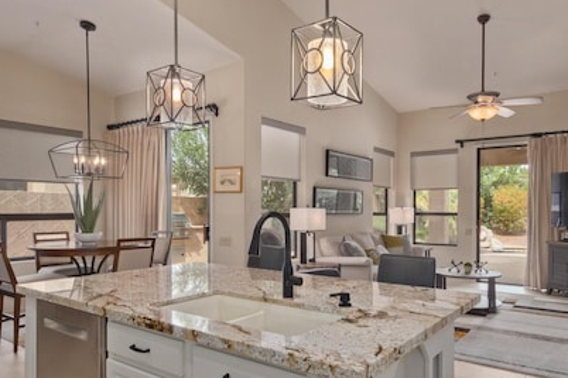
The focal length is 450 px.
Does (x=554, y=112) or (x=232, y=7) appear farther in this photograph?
(x=554, y=112)

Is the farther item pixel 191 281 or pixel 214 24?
pixel 214 24

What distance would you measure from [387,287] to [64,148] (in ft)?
16.7

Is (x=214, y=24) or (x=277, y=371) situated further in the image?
(x=214, y=24)

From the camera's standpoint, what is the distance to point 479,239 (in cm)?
748

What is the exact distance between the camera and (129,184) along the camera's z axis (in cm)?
619

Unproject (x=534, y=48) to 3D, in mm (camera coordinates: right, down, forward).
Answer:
(3217, -1792, 5667)

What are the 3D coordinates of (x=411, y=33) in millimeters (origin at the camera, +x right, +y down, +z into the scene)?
(1646, -1986, 5762)

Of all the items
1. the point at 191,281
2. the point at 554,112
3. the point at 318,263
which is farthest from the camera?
the point at 554,112

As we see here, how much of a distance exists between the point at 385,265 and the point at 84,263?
3477 millimetres

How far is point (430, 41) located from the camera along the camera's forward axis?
5864 millimetres

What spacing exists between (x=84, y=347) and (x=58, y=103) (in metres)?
4.78

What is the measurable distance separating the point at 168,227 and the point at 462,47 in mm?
4501

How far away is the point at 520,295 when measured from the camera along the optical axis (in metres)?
6.19

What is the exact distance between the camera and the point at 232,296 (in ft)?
6.90

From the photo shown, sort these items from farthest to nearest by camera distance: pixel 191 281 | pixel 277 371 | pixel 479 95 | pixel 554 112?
1. pixel 554 112
2. pixel 479 95
3. pixel 191 281
4. pixel 277 371

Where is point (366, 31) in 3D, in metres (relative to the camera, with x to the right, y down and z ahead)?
(1.09, -2.04, 5.91)

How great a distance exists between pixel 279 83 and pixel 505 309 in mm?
3949

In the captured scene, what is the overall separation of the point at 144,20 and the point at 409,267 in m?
3.56

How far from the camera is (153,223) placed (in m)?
5.84

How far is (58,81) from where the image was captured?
5914 mm

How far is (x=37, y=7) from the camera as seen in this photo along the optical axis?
4.34 m

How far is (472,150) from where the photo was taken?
24.9 ft
